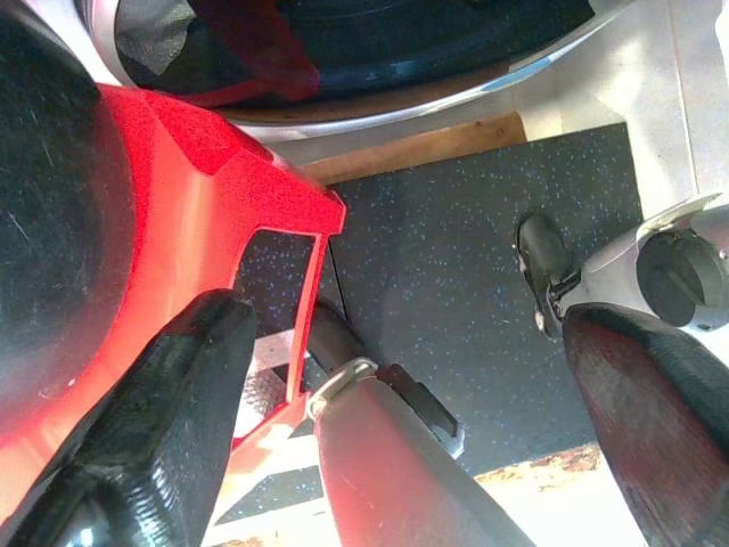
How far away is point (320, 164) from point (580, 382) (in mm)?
663

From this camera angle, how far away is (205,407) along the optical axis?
7.0 centimetres

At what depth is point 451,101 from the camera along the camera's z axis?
24.38 inches

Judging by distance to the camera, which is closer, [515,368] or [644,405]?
[644,405]

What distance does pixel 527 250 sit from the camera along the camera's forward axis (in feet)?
2.196

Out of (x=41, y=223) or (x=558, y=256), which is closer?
(x=41, y=223)

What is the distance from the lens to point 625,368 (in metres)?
0.078

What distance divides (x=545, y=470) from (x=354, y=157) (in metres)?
0.600

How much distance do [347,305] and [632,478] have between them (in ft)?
1.963

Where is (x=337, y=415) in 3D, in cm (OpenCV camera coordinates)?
(-1.9, 8.9, 28.6)

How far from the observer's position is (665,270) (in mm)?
324

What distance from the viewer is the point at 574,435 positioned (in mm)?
722

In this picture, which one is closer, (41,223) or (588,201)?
(41,223)

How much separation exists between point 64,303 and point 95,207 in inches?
1.41

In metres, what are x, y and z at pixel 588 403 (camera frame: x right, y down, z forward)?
(0.045, 0.027, 0.093)

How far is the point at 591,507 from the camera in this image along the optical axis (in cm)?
76.5

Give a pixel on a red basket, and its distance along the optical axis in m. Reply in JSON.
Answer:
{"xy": [193, 217], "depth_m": 0.229}

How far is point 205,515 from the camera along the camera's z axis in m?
0.072
